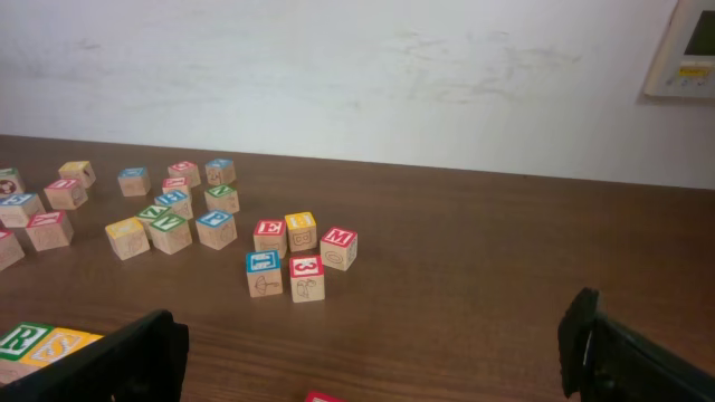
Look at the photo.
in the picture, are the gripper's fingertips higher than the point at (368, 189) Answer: No.
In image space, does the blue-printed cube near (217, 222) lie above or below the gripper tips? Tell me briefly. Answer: The blue-printed cube near (217, 222) appears above the gripper tips in the photo.
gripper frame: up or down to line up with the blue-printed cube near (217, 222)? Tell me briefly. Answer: The gripper should go down.
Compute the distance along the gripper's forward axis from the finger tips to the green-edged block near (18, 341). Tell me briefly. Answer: Close to 12.0 cm.
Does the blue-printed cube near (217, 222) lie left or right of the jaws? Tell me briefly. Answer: It's left for the blue-printed cube near (217, 222).
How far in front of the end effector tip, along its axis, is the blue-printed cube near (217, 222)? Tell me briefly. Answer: About 28.2 cm along the axis.
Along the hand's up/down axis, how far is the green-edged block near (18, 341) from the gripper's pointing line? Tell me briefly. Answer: Looks like 12.9 cm down.
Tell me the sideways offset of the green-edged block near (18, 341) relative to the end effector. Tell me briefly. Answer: Roughly 24.2 cm to the left.
